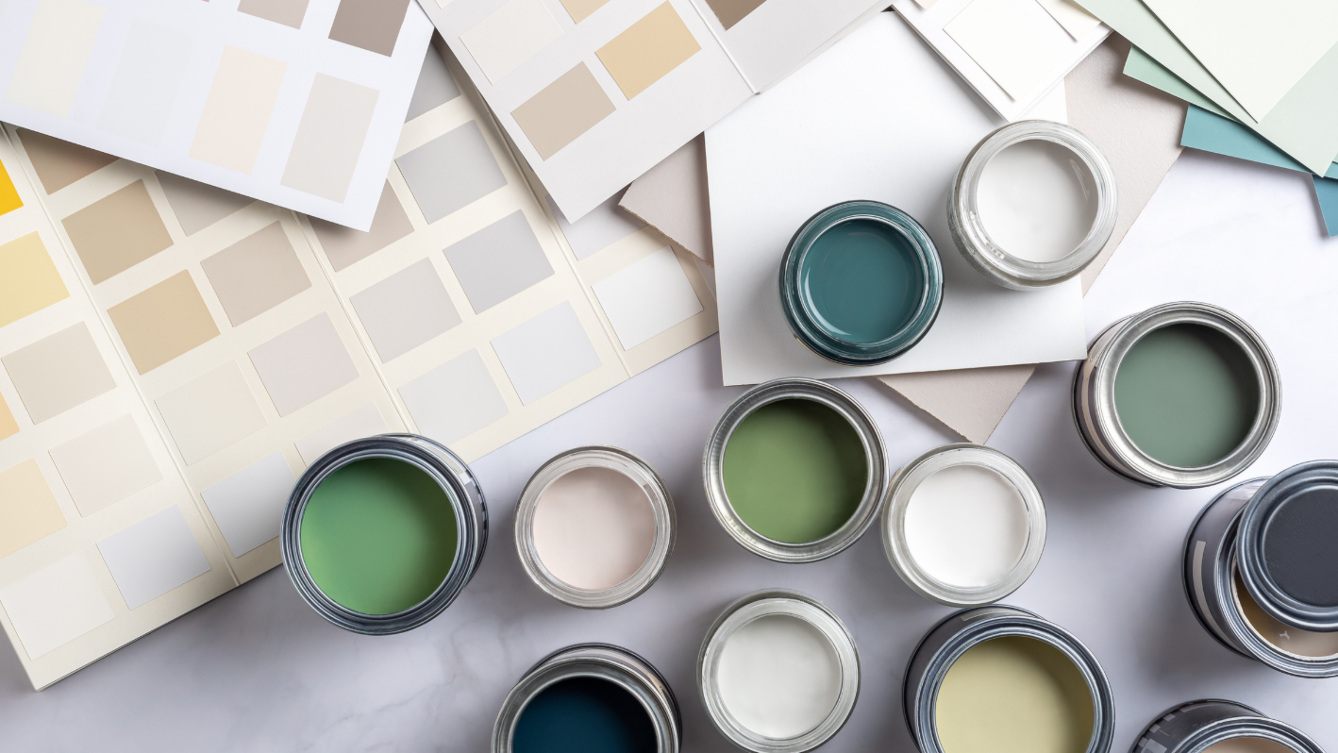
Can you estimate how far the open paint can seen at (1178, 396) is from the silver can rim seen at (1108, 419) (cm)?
3.1 cm.
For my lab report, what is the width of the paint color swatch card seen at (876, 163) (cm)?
14.1 cm.
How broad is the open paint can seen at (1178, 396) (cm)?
7.9 cm.
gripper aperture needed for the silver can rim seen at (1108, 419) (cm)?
7.7 cm.
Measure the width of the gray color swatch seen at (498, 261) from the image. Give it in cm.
3.6 cm.
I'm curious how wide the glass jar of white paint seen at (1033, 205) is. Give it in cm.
6.6 cm.
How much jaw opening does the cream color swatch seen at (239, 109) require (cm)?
2.5 cm.
